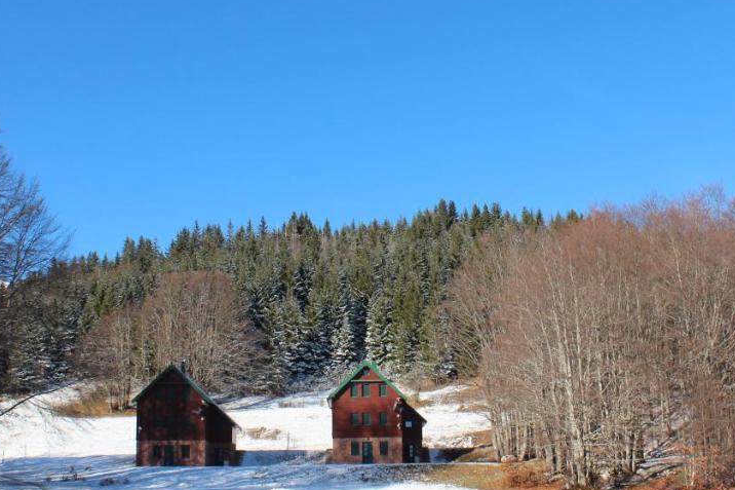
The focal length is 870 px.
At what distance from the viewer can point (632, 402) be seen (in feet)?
147

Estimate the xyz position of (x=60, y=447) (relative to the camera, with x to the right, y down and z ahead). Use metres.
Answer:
(-25.17, 16.53, 72.99)

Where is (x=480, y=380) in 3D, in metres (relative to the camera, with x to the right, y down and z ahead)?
(8.05, 9.53, 61.87)

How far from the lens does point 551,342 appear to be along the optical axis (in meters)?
47.3

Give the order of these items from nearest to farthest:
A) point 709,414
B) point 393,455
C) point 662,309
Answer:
1. point 709,414
2. point 662,309
3. point 393,455

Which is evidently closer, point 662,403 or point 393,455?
point 662,403

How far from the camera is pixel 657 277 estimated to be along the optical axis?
163 ft

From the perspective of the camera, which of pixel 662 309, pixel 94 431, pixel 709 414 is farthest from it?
pixel 94 431

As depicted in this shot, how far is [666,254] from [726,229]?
23.9ft

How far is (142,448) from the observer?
65388mm

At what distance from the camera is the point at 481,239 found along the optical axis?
79.3 meters

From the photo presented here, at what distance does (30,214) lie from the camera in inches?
1606

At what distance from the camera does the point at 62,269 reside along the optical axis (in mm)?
41824

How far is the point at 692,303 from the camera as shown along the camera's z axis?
4750 centimetres

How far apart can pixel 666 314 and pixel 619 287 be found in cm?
368

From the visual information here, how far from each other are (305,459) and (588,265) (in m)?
28.3

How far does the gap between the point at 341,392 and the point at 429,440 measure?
10.1m

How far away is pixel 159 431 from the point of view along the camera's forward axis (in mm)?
65618

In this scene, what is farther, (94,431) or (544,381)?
(94,431)

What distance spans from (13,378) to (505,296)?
91.3ft

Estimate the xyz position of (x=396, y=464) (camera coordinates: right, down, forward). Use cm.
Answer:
(197, 1441, 5805)

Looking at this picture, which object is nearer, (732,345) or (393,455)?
(732,345)

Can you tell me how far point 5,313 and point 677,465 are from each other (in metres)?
34.1
